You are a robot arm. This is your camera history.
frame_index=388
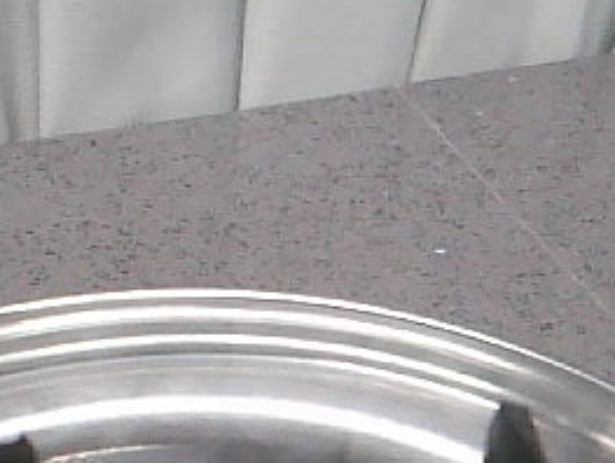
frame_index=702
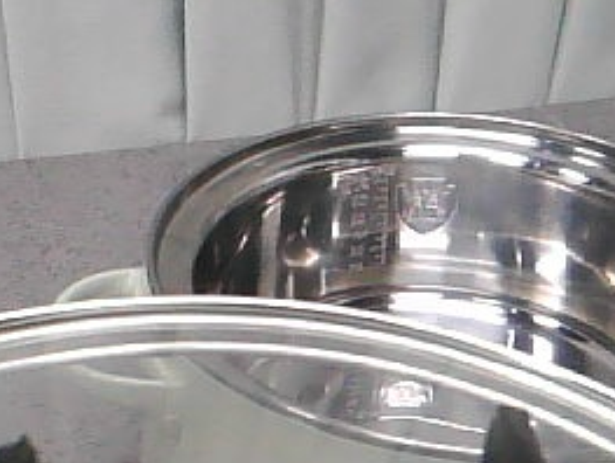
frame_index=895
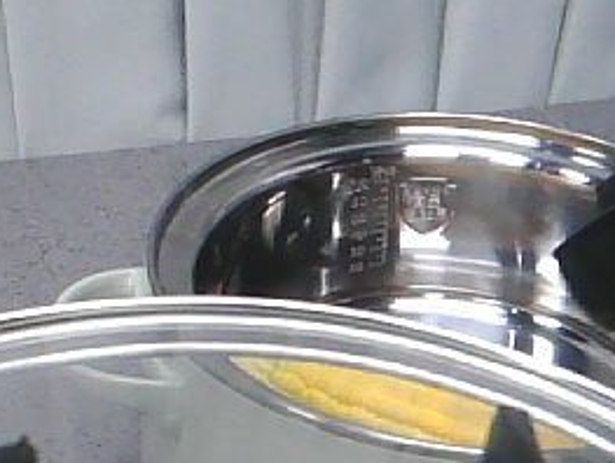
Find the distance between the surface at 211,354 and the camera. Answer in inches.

8.5

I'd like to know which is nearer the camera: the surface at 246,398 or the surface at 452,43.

surface at 246,398

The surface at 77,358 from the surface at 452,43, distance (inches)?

26.1

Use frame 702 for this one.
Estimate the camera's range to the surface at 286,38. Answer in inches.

31.1

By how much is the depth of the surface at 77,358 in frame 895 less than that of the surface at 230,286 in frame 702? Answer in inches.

10.0

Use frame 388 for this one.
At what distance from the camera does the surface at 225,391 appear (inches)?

8.3

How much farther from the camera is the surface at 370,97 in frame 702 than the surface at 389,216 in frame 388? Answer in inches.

13.9

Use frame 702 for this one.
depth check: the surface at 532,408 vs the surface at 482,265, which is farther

surface at 482,265

